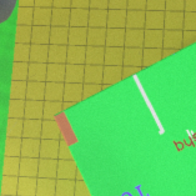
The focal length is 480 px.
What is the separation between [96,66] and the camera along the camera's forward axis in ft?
0.84

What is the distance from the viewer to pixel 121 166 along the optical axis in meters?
0.19

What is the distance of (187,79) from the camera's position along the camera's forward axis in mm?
195

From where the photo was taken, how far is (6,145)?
0.26m

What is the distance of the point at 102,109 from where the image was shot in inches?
7.86
